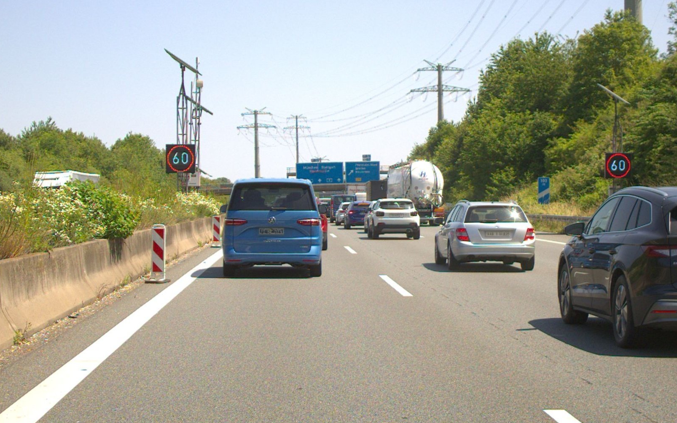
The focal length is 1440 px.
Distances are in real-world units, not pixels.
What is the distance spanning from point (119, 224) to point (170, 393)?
12981 mm

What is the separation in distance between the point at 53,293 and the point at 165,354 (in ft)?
12.3

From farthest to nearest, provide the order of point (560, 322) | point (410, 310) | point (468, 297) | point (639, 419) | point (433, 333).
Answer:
point (468, 297) > point (410, 310) > point (560, 322) > point (433, 333) > point (639, 419)

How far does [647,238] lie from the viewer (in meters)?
13.4

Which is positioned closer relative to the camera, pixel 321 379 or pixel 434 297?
pixel 321 379

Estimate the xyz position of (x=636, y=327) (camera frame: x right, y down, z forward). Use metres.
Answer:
(2.88, 1.11, 14.00)

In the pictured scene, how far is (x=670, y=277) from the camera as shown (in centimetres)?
1334

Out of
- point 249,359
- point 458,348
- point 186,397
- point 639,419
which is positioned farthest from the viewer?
point 458,348

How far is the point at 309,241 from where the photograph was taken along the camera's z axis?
87.6 feet

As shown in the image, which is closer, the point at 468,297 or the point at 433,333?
the point at 433,333

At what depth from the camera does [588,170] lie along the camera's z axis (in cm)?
7946

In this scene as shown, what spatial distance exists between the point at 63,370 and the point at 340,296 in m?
9.76

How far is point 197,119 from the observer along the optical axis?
184 ft

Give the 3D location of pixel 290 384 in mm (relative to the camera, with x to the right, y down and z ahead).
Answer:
(-386, 1375, 11581)

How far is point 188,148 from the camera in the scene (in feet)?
182

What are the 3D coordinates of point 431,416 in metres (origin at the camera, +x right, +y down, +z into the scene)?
(0.64, 1.40, 9.92)

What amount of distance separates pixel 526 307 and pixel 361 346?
19.0 feet

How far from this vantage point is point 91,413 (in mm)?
9946

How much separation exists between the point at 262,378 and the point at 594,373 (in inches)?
112

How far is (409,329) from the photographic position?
16319 mm

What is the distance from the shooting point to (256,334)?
1567cm

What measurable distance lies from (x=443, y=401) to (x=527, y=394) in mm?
851

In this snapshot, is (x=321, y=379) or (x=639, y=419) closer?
(x=639, y=419)
